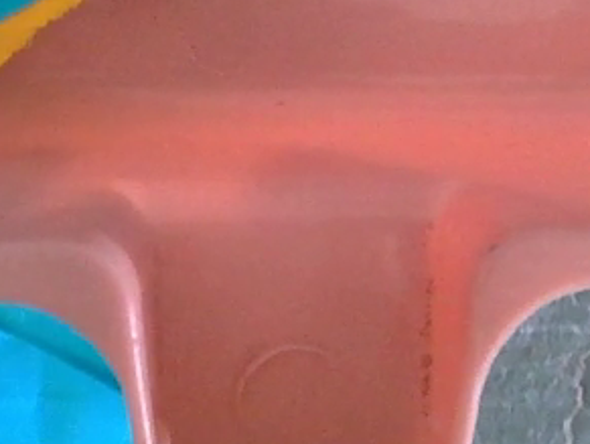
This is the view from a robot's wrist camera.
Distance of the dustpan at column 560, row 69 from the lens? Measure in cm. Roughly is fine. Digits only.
9
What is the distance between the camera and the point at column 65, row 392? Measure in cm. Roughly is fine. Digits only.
12
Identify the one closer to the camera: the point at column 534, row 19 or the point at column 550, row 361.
point at column 534, row 19
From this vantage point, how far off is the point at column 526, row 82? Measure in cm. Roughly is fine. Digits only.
9
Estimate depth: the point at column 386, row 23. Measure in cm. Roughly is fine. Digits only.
9
